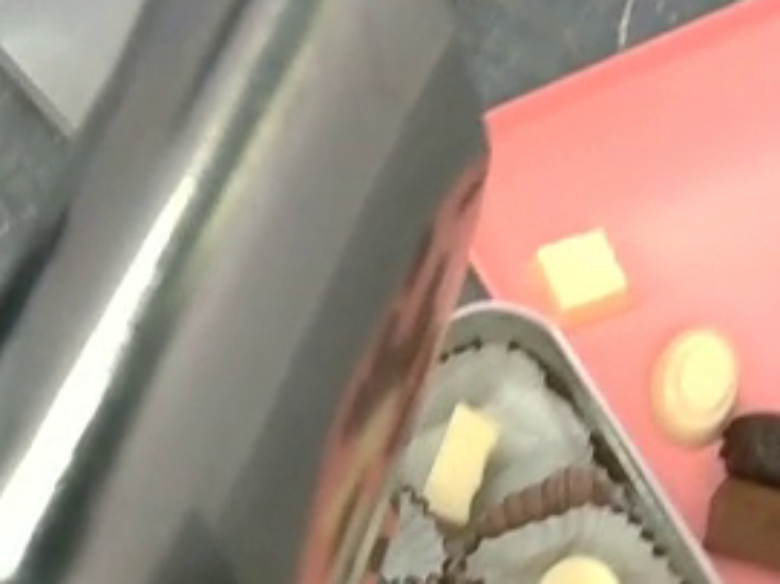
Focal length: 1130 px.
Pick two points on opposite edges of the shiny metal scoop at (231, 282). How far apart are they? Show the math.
Physical span: about 3.8 cm
Edge pixels: (62, 193), (421, 382)
Apparent span = sqrt((421 - 62)^2 + (382 - 193)^2) = 406 px
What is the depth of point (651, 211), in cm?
38.0
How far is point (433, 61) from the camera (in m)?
0.105
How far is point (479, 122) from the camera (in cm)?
11.2
